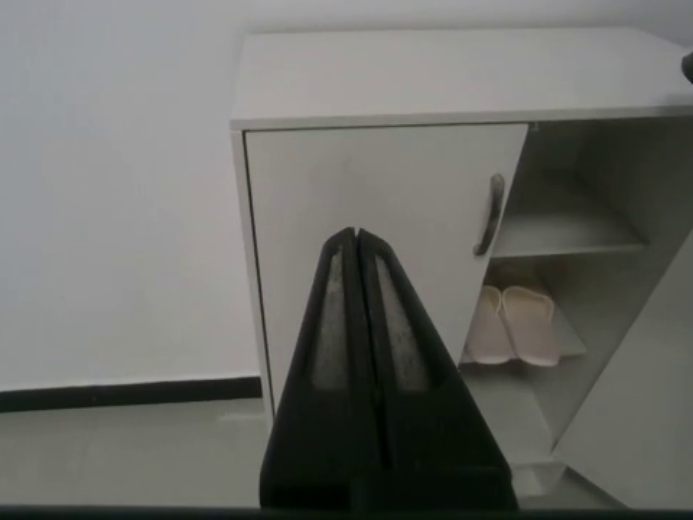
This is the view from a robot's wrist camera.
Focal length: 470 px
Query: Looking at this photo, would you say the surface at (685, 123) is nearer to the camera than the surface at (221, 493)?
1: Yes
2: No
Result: 1: Yes
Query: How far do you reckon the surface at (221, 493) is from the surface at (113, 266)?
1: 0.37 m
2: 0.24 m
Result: 1: 0.37 m
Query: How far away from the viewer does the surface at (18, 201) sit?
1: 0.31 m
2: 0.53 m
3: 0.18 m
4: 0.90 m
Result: 2: 0.53 m
